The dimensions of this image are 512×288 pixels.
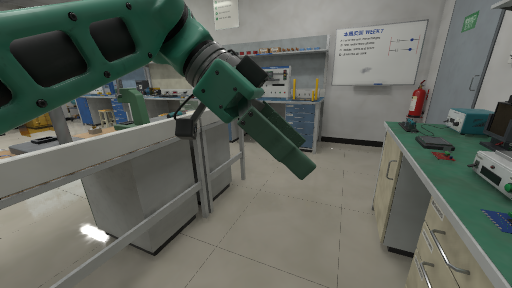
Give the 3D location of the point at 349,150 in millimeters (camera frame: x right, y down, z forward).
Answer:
(1499, 104, 3202)

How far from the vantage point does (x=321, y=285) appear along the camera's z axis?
115.7 cm

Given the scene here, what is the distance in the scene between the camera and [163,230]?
1392mm

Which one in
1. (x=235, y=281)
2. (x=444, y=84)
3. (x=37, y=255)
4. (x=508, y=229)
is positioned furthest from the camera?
(x=444, y=84)

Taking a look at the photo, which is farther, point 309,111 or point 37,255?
point 309,111

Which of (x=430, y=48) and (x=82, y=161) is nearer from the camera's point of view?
(x=82, y=161)

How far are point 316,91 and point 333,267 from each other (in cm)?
230.6

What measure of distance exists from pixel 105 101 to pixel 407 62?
22.287 feet

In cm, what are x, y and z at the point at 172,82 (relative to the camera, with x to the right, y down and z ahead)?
(-193.5, -142.5, 463.0)

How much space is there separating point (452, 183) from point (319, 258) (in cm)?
94.0

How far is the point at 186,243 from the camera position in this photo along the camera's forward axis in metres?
1.475

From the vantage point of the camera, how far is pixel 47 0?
477.6 cm

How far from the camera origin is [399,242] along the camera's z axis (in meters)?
1.297

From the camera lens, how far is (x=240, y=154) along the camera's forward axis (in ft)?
7.269

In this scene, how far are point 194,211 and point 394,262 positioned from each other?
1477 mm

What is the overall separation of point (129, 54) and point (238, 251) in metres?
1.458

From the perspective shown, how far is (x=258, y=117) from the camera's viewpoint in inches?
7.81

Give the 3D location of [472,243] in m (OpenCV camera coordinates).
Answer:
(0.486, 0.223, 0.448)

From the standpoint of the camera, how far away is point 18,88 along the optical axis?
129mm

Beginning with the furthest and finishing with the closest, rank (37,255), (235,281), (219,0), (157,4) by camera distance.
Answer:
(219,0)
(37,255)
(235,281)
(157,4)

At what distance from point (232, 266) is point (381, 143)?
3081 mm

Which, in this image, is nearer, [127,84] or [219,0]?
[219,0]

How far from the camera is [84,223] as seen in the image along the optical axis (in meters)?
1.708
